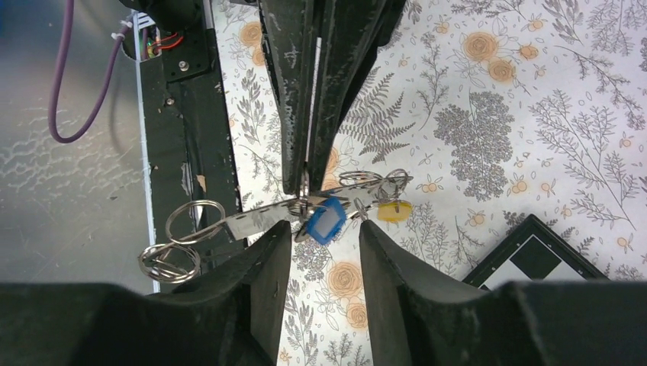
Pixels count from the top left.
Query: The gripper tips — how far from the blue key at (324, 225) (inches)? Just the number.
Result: 0.3
